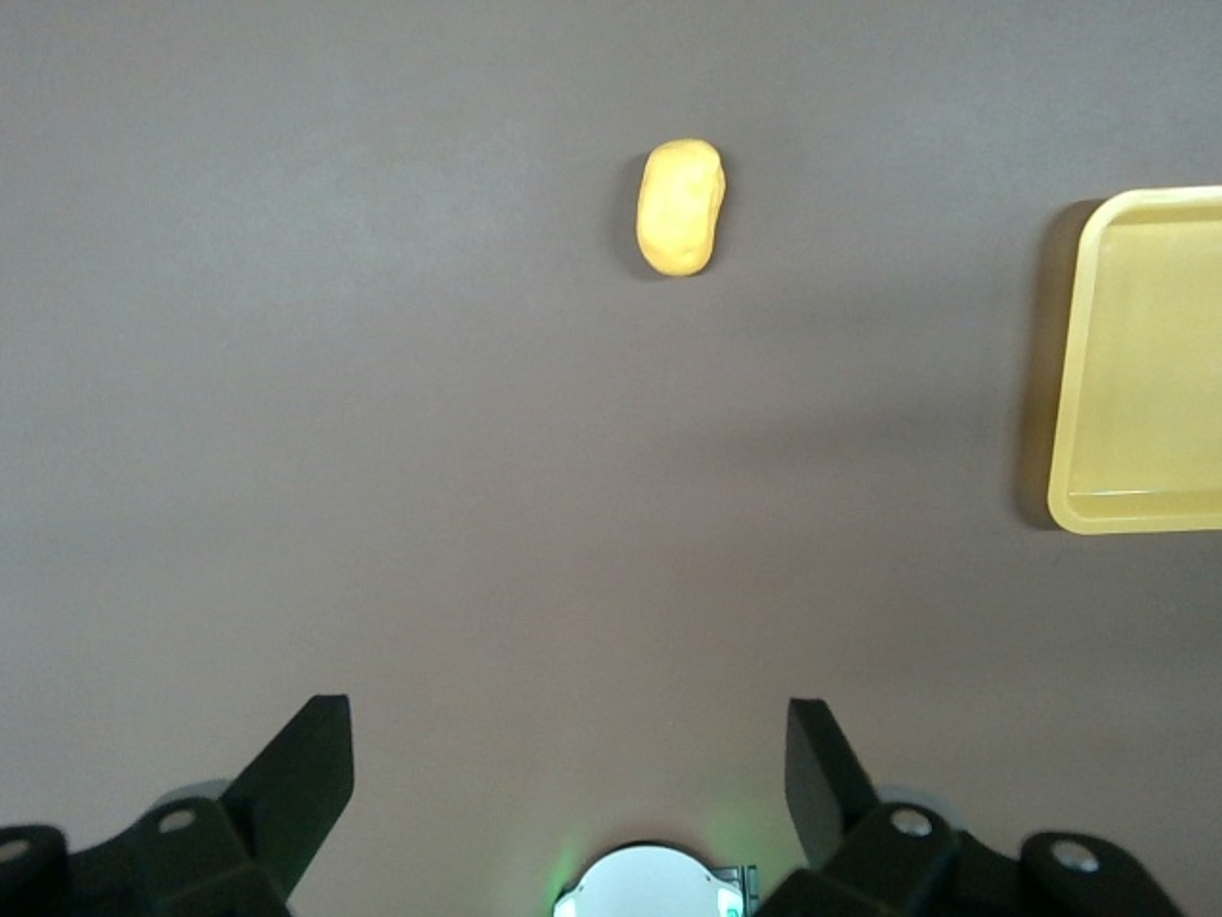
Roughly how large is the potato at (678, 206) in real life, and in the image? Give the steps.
Real span ~ 9.2 cm
Edge pixels: (666, 274), (692, 139)
Apparent span = sqrt((692 - 666)**2 + (274 - 139)**2) = 137 px
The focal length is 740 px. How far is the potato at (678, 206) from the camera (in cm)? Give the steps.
Distance = focal length * real span / apparent span = 740 * 9.2 / 137 = 49.7 cm
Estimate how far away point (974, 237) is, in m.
0.549
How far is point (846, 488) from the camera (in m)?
0.602
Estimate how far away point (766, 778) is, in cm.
67.5
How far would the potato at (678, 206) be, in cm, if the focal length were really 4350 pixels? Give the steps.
Distance = focal length * real span / apparent span = 4350 * 9.2 / 137 = 292.1 cm
